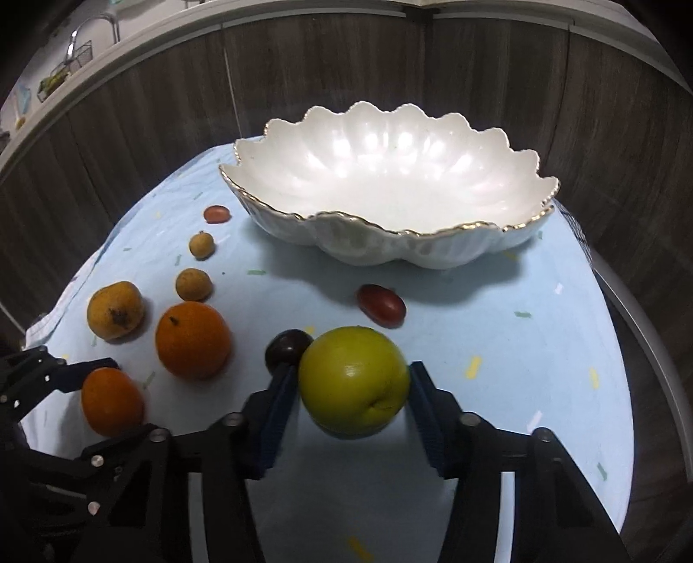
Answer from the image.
> Which would a lidar pulse from the camera bounce back from sooner: the red date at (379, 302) or the green apple? Return JSON.
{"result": "the green apple"}
> If a fog effect that thickens with distance were added to this image, which of the green apple or the red date would look more washed out? Return JSON.
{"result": "the red date"}
